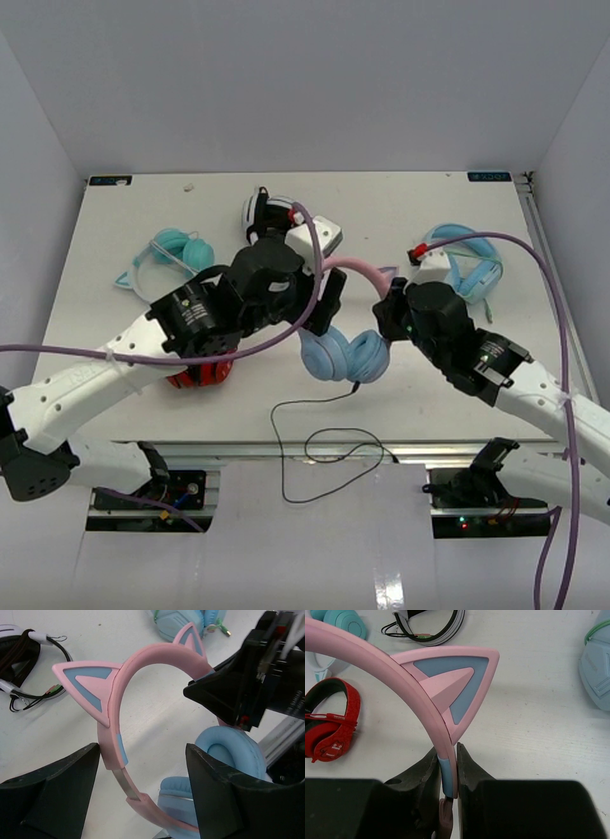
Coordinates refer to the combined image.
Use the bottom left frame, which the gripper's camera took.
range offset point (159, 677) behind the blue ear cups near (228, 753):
25.6 cm
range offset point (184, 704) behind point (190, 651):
25.3 cm
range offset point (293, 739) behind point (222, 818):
36.6 cm
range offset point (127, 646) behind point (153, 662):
29.7 cm
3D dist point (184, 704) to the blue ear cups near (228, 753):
26.0 cm
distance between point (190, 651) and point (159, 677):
26.6 cm
